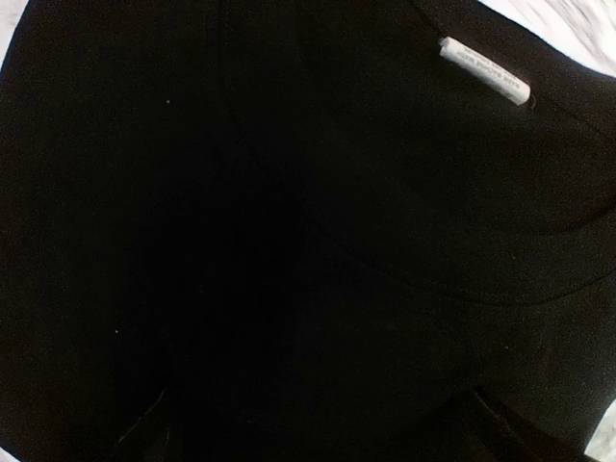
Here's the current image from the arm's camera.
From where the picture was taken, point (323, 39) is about 9.1 cm away.
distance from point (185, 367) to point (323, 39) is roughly 11.1 cm
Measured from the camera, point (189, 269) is 8.6 cm away.
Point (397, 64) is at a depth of 9.2 cm.
